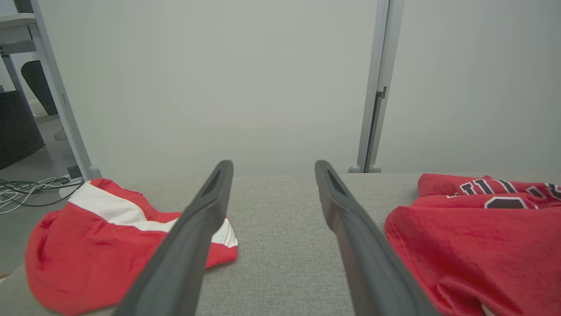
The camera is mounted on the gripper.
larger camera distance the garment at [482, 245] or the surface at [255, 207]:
surface at [255, 207]
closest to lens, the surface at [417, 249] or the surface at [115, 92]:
surface at [417, 249]
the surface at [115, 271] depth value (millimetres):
216
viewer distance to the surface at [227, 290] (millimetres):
218
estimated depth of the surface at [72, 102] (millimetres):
678
